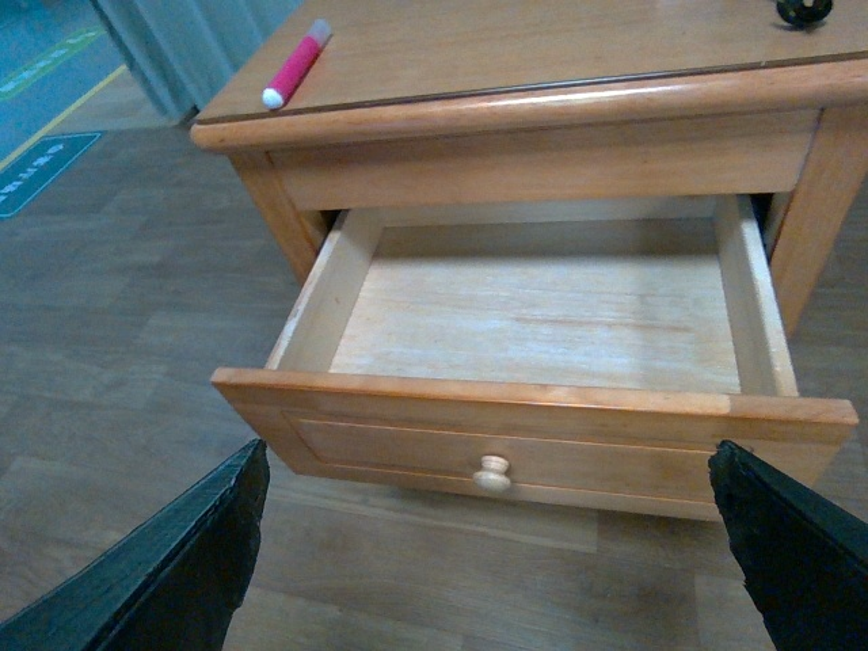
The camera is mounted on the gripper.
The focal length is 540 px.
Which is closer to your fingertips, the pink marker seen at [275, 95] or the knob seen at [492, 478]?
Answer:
knob
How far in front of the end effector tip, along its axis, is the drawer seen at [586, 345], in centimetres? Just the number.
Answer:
29.5
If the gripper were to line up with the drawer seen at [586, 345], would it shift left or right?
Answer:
right
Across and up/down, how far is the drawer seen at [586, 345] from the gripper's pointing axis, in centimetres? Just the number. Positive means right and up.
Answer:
[11.3, -15.6]
